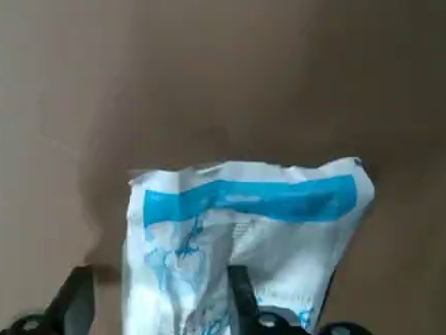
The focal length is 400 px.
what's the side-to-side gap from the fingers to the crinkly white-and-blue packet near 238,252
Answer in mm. 28mm to the right
